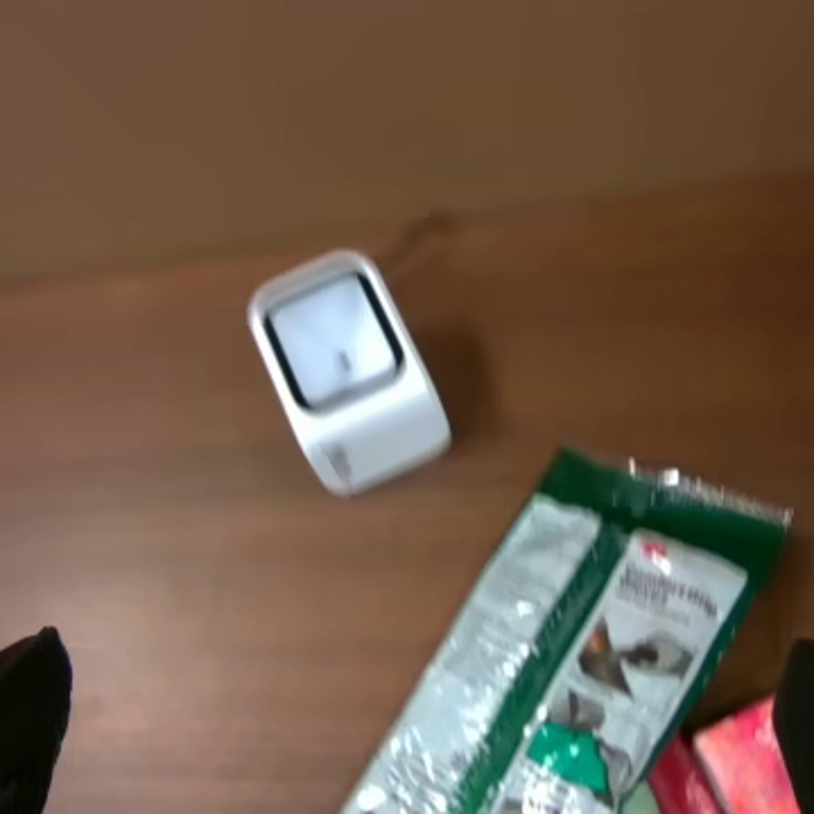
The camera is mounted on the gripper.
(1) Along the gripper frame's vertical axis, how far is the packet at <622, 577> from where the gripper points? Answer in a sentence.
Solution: Go 17.3 cm down.
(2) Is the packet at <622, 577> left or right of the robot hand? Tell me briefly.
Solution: Right, as far as I can tell.
